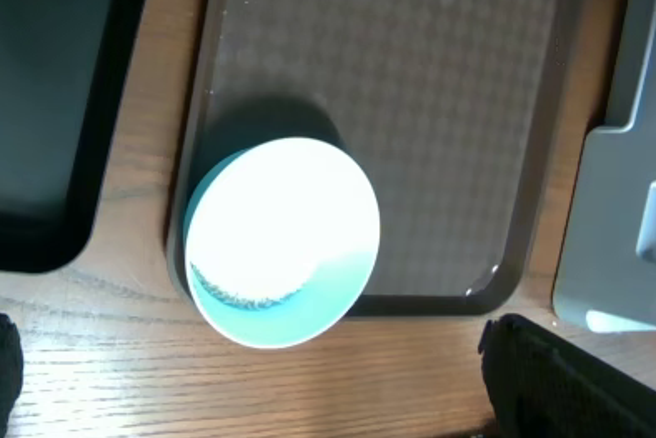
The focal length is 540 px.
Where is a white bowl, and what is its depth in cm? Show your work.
Pixel: (282, 220)
Opposite edges: (282, 140), (282, 347)
Size in the image = 347 - 140 = 207 px
Actual size: about 12.2 cm
Distance from the camera = focal length * actual size / size in the image = 540 * 12.2 / 207 = 31.8 cm
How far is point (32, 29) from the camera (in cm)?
27.4
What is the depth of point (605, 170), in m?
0.44
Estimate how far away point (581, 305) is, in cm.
45.0
